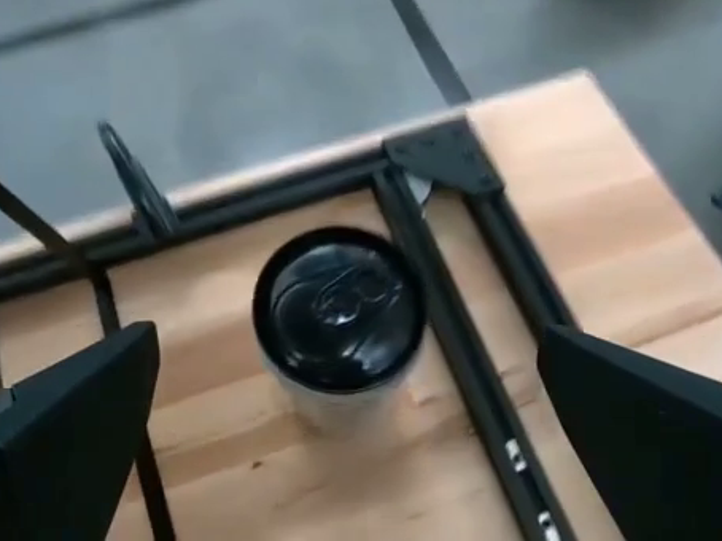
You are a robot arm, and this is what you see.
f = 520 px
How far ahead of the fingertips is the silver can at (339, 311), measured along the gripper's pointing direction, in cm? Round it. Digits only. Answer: 5
